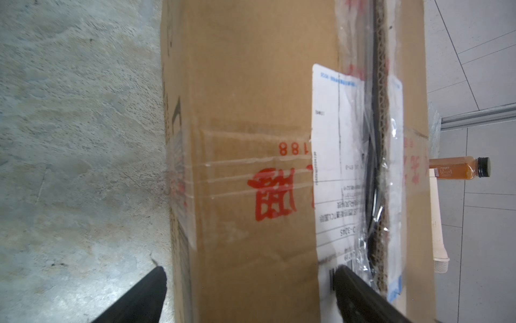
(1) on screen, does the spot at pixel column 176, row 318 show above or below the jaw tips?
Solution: In the picture, the spot at pixel column 176, row 318 is below the jaw tips.
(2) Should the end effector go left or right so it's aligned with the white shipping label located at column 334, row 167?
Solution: The answer is right.
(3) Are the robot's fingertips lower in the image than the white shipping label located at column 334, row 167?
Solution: Yes.
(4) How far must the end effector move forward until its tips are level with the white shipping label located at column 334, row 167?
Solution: Estimated 21 mm.
